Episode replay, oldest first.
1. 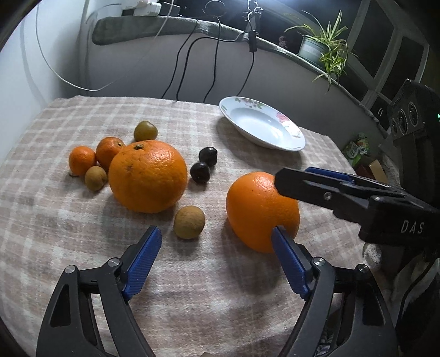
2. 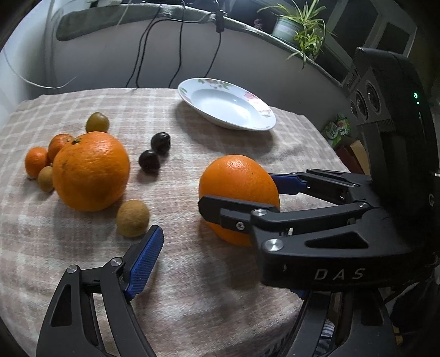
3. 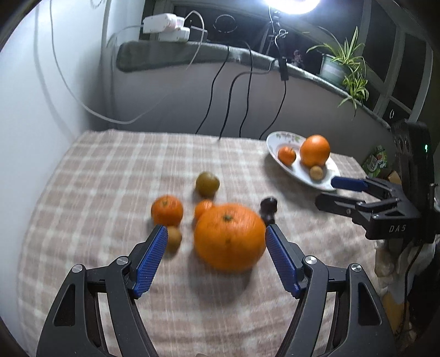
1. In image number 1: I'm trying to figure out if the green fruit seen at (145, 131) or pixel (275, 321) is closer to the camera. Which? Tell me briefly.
Pixel (275, 321), I think.
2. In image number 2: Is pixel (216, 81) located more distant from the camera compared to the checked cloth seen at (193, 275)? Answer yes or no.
yes
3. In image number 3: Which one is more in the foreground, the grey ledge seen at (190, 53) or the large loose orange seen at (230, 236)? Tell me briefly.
The large loose orange is in front.
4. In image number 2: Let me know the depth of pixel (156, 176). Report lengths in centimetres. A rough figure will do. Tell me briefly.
I'd say 17 centimetres.
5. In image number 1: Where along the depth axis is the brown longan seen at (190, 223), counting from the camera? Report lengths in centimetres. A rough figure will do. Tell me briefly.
The brown longan seen at (190, 223) sits about 13 centimetres away.
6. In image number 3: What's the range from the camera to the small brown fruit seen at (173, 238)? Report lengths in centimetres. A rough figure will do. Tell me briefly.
About 16 centimetres from the camera.
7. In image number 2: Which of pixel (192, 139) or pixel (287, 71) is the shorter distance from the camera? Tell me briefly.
Pixel (192, 139) is the nearer one.
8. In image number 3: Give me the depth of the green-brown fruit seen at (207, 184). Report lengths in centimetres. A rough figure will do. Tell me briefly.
About 22 centimetres.
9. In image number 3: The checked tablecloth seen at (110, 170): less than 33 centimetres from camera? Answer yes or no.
yes
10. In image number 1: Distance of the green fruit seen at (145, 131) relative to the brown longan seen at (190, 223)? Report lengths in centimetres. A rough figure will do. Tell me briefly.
Roughly 14 centimetres in a straight line.
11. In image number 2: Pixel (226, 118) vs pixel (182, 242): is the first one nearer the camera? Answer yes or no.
no
